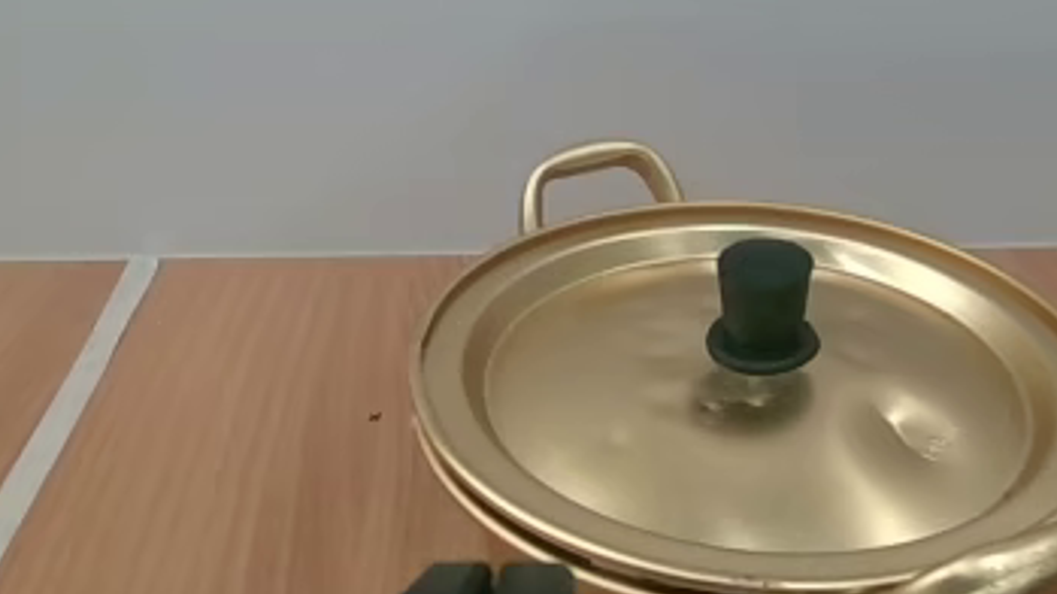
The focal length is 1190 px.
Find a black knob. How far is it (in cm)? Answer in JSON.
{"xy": [761, 337], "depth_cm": 28.1}
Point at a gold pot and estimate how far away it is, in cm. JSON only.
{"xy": [788, 492], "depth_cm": 25.1}
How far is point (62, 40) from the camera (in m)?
0.440
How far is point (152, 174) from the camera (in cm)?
47.0
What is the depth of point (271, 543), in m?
0.340
